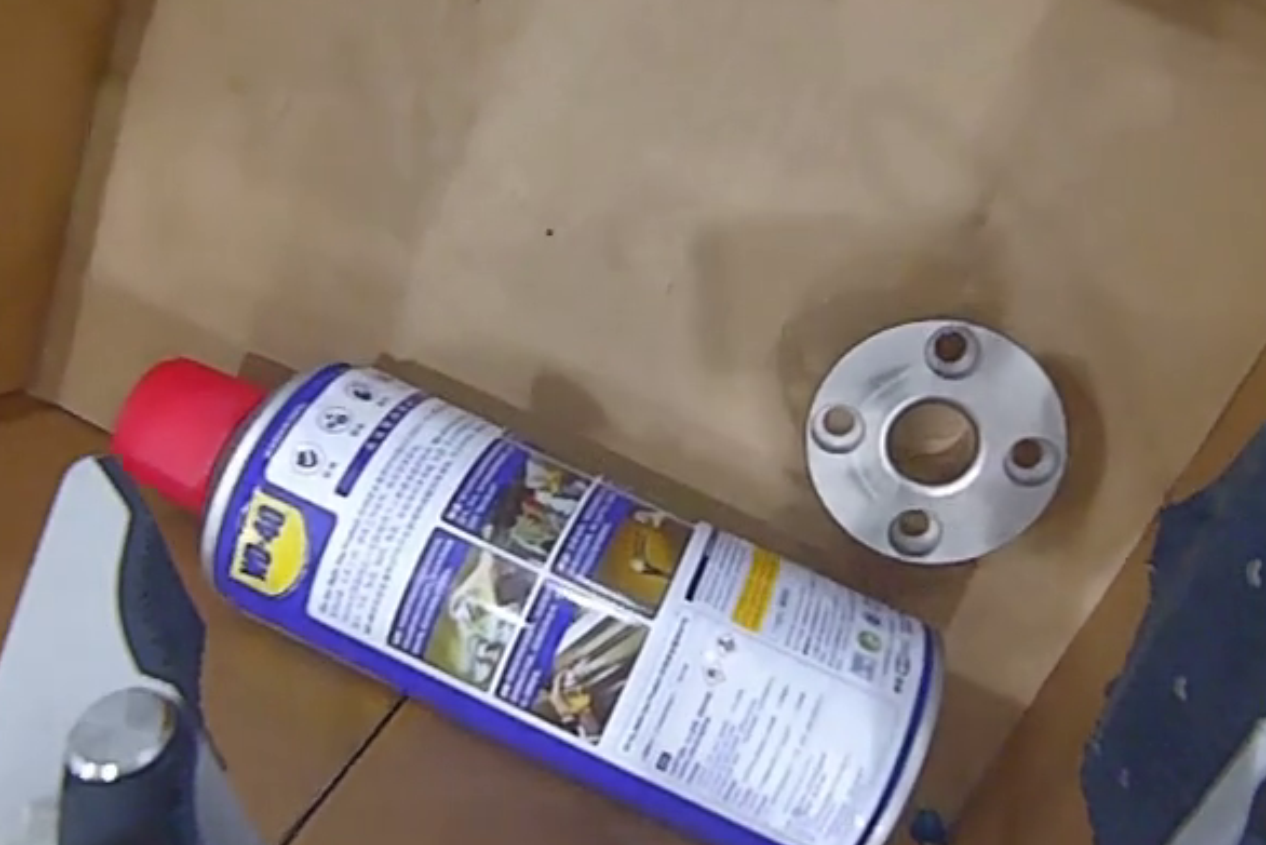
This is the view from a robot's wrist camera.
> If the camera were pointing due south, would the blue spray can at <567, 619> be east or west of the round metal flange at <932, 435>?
East.
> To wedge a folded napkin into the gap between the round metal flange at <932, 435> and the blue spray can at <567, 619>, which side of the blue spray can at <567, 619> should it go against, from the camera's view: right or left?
Right.
